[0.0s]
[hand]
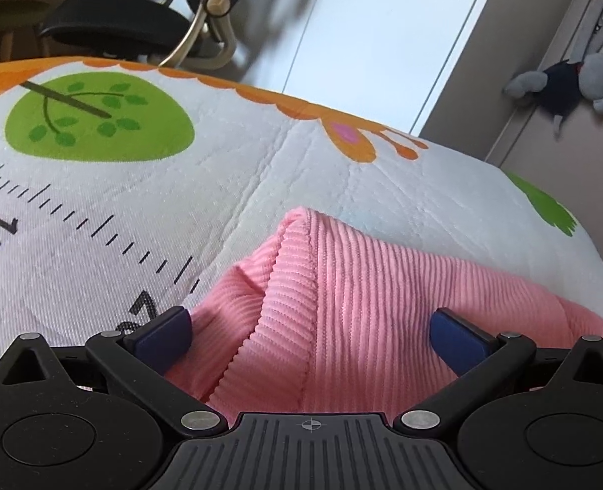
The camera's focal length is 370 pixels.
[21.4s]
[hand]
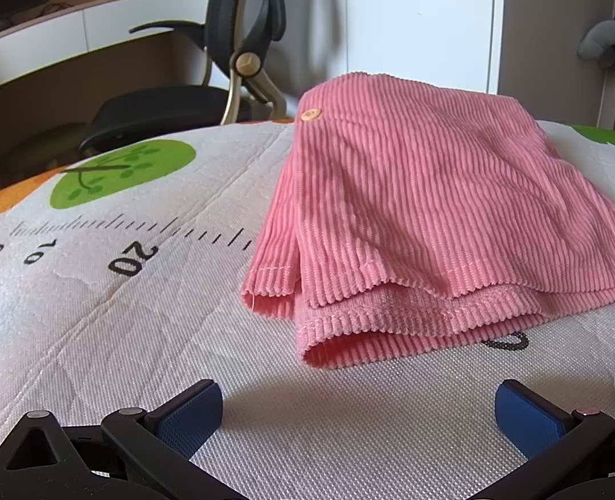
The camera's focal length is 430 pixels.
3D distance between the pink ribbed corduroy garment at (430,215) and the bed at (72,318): 7.3 inches.
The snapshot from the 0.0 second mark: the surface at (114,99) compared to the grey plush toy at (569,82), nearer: The surface at (114,99).
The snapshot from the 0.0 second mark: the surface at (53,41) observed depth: 23.8 inches.
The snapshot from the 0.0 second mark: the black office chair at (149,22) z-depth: 29.4 inches.
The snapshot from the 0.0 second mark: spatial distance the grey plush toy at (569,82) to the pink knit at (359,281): 38.6 inches.
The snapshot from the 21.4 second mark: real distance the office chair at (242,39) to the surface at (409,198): 31.3 inches.
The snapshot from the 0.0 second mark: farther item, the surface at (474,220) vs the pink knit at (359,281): The surface at (474,220).
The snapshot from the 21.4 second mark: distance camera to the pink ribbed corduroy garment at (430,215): 7.6 inches.
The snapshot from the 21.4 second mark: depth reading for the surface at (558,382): 5.7 inches.
